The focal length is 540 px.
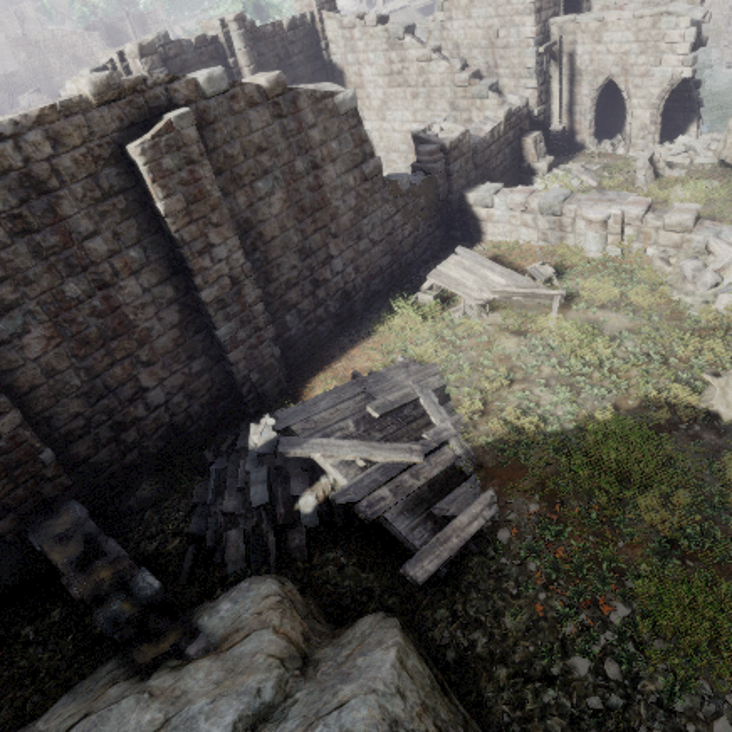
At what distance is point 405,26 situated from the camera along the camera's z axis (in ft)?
65.6

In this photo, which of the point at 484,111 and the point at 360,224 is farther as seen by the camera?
the point at 484,111

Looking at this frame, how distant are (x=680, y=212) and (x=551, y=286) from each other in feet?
12.0

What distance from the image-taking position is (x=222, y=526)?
10320 mm

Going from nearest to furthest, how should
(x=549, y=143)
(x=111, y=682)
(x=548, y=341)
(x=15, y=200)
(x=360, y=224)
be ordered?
(x=111, y=682) < (x=15, y=200) < (x=548, y=341) < (x=360, y=224) < (x=549, y=143)

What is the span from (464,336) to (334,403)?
444 cm

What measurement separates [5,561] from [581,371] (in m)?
11.7

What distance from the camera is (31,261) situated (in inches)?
352

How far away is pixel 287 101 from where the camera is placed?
459 inches

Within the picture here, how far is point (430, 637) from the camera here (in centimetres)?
792

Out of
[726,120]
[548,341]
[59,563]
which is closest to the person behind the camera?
[59,563]

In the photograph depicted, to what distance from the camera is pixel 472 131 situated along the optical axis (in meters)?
18.1

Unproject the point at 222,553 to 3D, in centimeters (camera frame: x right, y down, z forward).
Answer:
(-254, 328, 1001)

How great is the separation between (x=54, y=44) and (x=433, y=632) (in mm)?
87948

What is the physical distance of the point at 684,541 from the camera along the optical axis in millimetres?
7905

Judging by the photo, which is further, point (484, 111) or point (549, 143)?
point (549, 143)

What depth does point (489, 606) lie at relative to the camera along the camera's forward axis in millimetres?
8023

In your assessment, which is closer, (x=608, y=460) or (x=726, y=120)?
(x=608, y=460)

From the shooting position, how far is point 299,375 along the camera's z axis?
14.0 metres

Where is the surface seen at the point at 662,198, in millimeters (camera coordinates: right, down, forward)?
(9567, -5408, 16577)

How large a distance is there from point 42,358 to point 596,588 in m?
9.65

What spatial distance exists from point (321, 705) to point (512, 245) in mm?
13759

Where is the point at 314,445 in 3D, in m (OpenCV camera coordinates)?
(-0.88, 1.35, 9.57)
